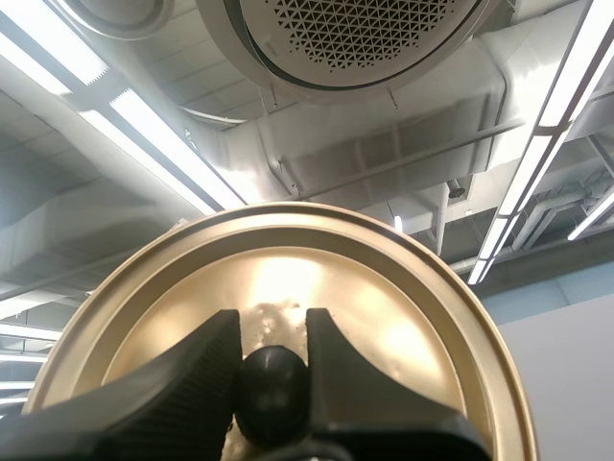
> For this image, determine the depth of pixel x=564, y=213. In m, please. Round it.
4.43
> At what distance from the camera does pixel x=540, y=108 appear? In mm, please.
1872
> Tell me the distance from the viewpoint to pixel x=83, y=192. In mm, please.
2393
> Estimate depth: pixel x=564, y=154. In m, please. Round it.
3.62
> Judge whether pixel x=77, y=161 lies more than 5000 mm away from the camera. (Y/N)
N
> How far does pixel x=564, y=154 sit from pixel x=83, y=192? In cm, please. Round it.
416
